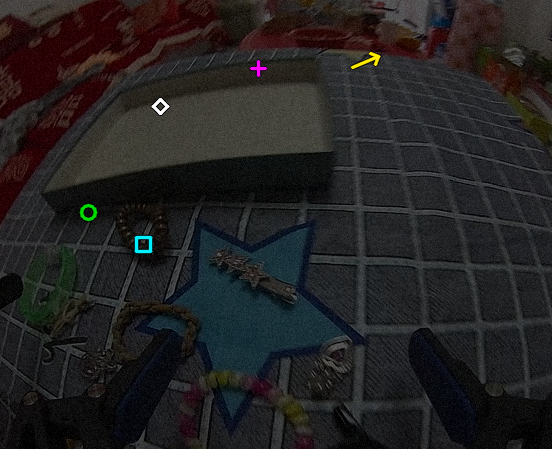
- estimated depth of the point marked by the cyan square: 180 mm
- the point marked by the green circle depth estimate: 225 mm
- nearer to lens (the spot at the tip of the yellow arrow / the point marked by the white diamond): the point marked by the white diamond
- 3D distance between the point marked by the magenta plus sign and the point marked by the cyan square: 263 mm
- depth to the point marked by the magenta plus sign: 314 mm
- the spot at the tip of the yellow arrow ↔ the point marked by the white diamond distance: 366 mm
